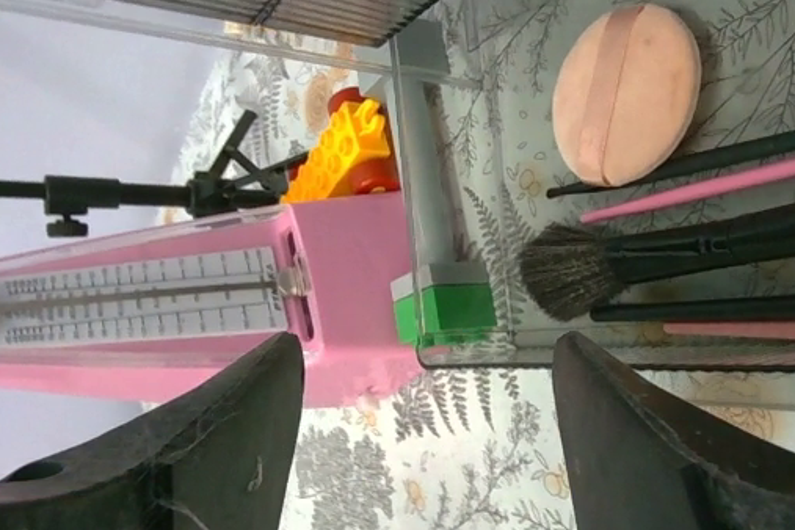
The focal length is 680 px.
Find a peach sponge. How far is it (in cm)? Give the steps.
Pixel: (626, 93)
Opposite edges: (608, 186), (644, 4)
Apparent size = sqrt((644 - 608)**2 + (186 - 4)**2) = 186 px
True size ~ 5.8 cm
Depth = focal length * true size / apparent size = 680 * 5.8 / 186 = 21.2 cm
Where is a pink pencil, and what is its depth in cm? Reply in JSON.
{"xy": [701, 188], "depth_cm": 20.8}
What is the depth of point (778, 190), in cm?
19.8
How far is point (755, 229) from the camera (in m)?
0.190
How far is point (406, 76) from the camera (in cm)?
32.1
